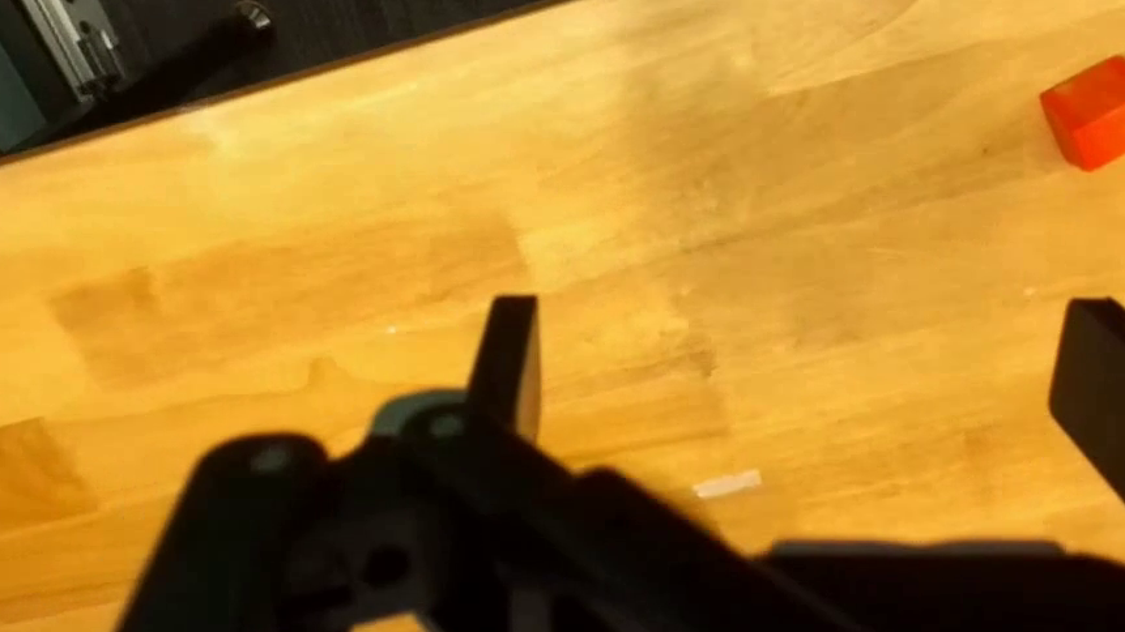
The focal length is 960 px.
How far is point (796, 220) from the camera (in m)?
0.514
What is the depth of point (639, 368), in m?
0.557
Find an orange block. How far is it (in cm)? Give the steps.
Position in the image: (1104, 110)
Opposite edges: (1083, 71), (1124, 152)
Apparent size = √((1124 − 1083)² + (152 − 71)²) = 91 px
True size ≈ 4.5 cm
Depth = focal length × true size / apparent size = 960 × 4.5 / 91 = 47.5 cm
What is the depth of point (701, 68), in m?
0.476
